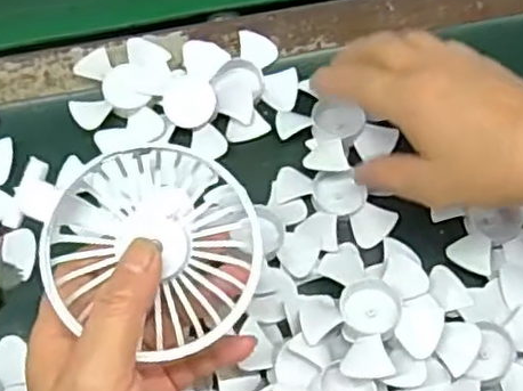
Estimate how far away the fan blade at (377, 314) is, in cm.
39.8
